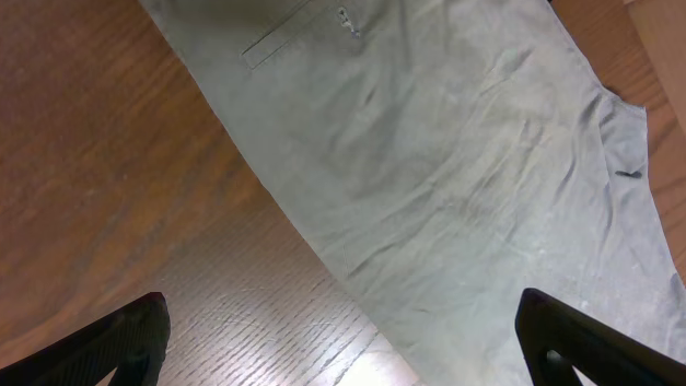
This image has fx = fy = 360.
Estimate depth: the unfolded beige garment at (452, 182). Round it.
27 centimetres

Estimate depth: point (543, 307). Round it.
8 centimetres

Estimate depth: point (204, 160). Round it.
25 centimetres

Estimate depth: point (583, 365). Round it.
7 centimetres

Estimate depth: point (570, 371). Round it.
8 centimetres

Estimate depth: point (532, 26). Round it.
26 centimetres

